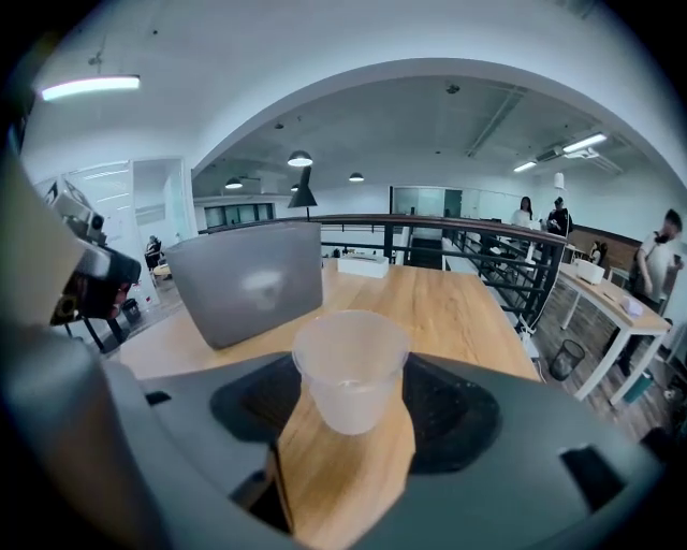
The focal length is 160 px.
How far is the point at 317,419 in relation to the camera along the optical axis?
0.19 m

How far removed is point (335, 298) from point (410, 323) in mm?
245

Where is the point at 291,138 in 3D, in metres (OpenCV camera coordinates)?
(-1.533, -3.525, 3.364)

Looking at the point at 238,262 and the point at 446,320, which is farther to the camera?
the point at 446,320

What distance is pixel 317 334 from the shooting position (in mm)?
106

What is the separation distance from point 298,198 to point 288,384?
0.75 m

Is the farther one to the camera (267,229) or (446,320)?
(446,320)

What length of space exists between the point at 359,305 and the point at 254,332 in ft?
0.96

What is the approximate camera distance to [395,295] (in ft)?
1.71

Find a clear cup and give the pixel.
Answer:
[351, 371]

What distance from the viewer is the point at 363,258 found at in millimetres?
739

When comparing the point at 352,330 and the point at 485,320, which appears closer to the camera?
the point at 352,330

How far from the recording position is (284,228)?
324mm

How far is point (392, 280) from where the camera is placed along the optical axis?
63.7 centimetres

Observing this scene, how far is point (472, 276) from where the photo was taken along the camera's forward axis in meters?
0.64

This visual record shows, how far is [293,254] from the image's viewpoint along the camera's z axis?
35.8 cm

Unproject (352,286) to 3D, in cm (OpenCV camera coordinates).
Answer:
(1.0, 5.0, 59.9)

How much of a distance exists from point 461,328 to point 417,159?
19.806 ft
